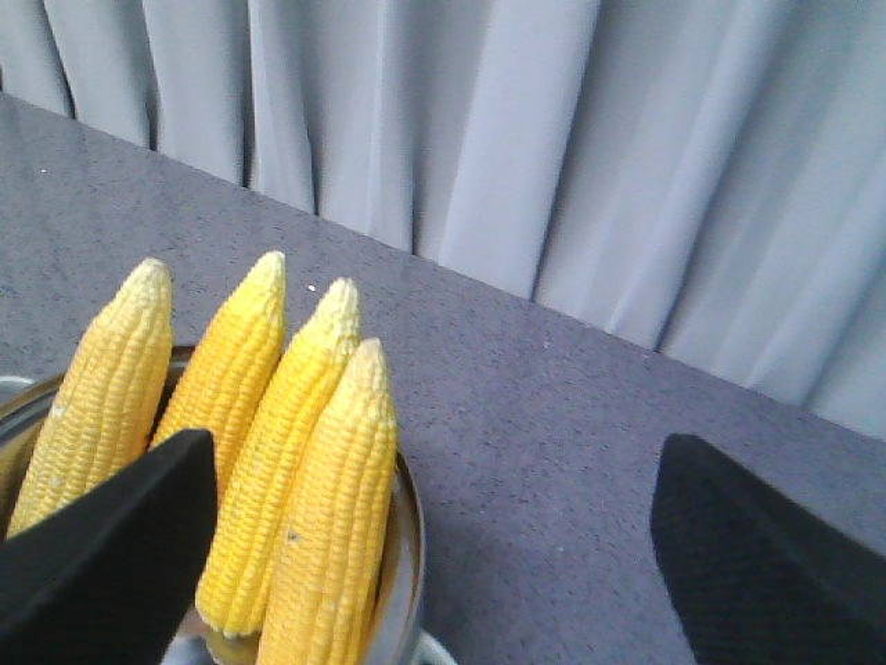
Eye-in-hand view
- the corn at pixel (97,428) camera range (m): 0.327
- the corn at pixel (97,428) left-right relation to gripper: left
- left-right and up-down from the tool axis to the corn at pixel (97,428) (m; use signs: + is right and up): (-0.160, -0.098)
